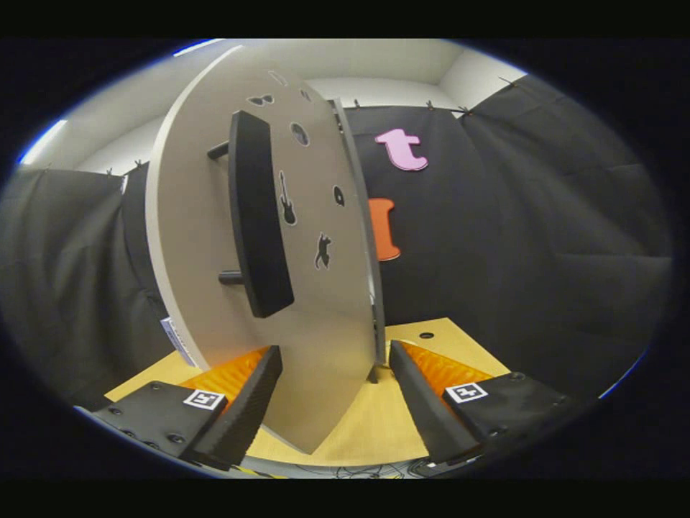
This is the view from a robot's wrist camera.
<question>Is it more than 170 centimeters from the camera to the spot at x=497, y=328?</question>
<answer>nope</answer>
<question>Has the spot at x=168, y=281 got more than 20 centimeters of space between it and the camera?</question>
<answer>nope</answer>
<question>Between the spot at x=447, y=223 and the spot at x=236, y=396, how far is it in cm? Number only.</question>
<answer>106.3</answer>
